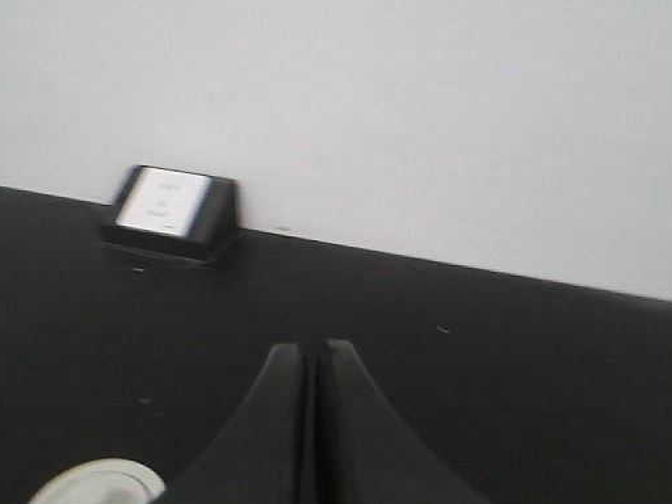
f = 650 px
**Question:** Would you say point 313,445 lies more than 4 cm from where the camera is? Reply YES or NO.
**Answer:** YES.

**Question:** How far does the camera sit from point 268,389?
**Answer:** Close to 10.0 cm.

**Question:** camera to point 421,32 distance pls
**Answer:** That's 62.2 cm.

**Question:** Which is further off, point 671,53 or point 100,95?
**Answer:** Point 100,95 lies farther out.

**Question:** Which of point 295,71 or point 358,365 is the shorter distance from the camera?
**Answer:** That would be point 358,365.

